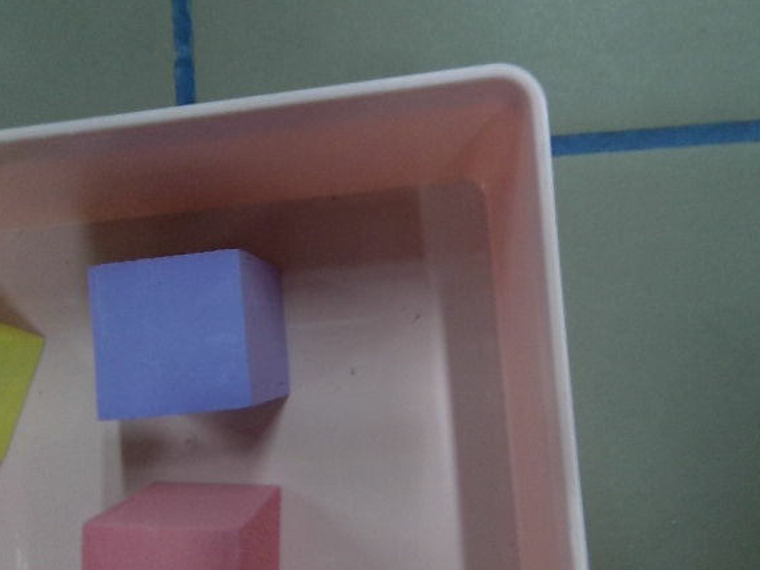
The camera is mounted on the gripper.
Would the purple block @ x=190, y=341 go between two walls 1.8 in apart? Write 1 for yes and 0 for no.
0
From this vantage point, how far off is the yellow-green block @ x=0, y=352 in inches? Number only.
10.8
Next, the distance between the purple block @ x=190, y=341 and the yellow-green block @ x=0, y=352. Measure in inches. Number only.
4.2
